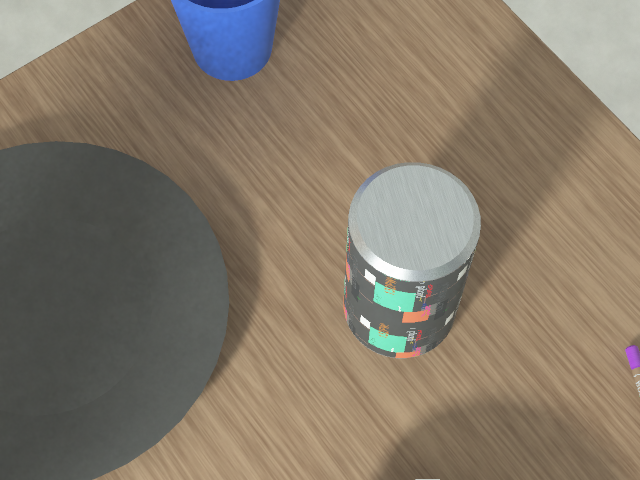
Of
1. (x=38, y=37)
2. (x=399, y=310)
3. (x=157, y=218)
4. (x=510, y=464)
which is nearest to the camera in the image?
(x=399, y=310)

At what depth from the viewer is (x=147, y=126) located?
0.750m

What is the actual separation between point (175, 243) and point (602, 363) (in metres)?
0.259

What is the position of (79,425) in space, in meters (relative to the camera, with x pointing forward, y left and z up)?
(0.659, 0.134, -0.103)

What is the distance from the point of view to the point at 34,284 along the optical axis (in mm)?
699

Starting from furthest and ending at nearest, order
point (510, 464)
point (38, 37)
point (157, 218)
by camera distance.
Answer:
point (38, 37)
point (157, 218)
point (510, 464)

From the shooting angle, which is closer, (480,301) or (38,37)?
(480,301)

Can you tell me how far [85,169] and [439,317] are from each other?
0.784 feet

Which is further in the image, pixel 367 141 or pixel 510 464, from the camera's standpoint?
pixel 367 141

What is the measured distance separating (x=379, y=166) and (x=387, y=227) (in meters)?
0.158

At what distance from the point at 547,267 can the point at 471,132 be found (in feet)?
0.332

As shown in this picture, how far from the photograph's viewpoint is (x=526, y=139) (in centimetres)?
74.7

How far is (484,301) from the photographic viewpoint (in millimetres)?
700

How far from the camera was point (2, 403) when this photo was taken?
66.9cm

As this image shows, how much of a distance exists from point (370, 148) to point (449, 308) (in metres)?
0.149

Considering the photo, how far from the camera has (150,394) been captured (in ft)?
2.178

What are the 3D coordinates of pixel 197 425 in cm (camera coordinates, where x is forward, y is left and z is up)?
(66.8, 6.9, -10.5)

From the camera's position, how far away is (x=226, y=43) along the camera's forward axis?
715mm

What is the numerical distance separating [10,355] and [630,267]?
368mm

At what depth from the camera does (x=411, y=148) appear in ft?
2.440

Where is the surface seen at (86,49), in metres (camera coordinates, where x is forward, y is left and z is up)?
(0.774, 0.152, 0.124)

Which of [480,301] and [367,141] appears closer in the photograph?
[480,301]

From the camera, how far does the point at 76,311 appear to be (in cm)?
69.2
